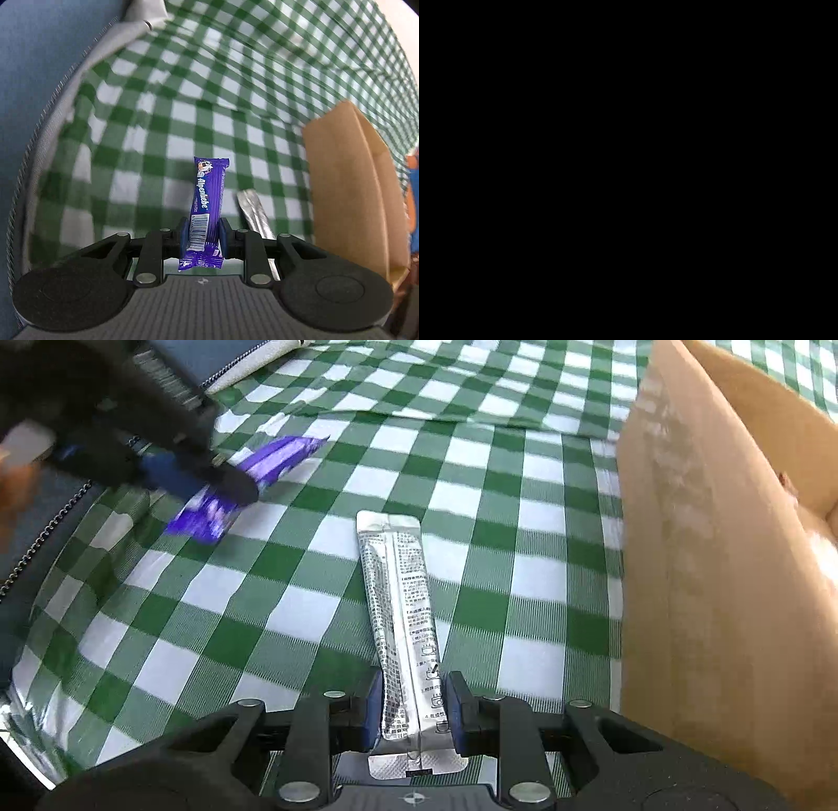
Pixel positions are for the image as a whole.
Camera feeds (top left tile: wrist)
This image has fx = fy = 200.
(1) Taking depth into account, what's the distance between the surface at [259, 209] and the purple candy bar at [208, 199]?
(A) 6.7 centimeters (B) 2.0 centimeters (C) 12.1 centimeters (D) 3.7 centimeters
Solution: C
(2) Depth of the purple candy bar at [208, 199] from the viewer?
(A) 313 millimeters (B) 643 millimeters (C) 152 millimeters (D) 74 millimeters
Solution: C
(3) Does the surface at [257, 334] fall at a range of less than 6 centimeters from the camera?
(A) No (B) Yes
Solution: B
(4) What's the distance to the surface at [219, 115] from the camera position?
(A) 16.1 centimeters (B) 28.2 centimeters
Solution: B
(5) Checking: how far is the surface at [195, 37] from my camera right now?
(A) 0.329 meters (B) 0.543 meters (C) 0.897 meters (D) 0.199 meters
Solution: A
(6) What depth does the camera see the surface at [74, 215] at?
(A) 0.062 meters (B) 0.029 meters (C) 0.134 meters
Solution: C
